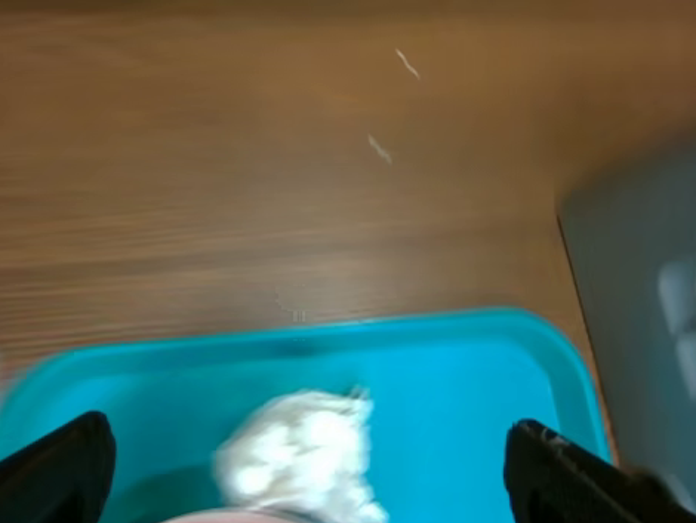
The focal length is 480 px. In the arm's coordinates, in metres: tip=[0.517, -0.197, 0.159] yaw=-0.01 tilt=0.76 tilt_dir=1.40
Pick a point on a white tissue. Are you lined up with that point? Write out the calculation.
White tissue: pixel (292, 460)
Going straight down, the gripper lands at: (268, 423)
Gap right in the image ≈ 0.010 m
Gap up in the image ≈ -0.015 m
Image right, in the arm's axes = (cos(yaw), sin(yaw)) = (cos(-0.01), sin(-0.01)) = (1.000, -0.010)
Image up, in the arm's axes = (-sin(yaw), cos(yaw)) = (0.010, 1.000)
Move = gap right × image right + gap up × image up = 0.010 × (1.000, -0.010) + (-0.015) × (0.010, 1.000) = (0.010, -0.015) m
New position = tip + move = (0.517, -0.197) + (0.010, -0.015) = (0.527, -0.212) m
Distance to move = √(0.010² + (-0.015)²) = 0.018 m
Lined up (within 0.02 m)? 0.018 < 0.02, so yes
